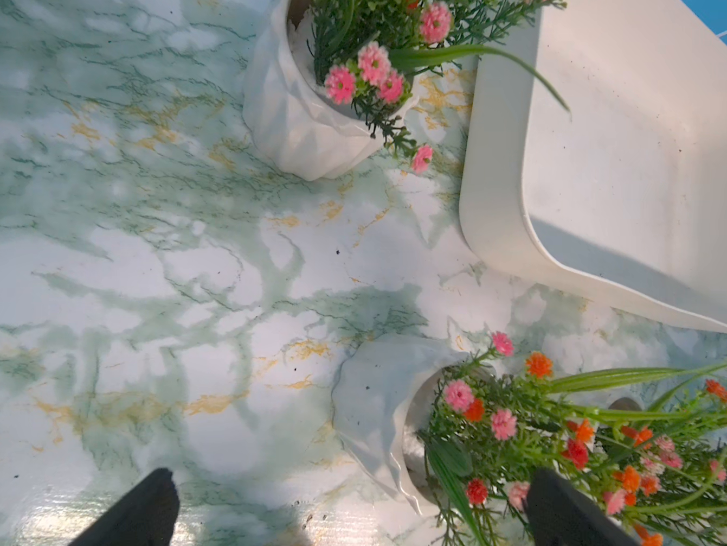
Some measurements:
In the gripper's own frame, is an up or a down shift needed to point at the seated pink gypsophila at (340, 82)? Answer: up
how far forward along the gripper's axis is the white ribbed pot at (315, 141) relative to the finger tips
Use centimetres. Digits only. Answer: 14.6
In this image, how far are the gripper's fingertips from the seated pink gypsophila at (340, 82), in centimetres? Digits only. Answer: 11.4
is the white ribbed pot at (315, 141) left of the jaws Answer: Yes
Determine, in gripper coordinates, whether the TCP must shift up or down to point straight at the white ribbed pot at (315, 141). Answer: up
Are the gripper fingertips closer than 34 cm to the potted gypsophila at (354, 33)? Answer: Yes
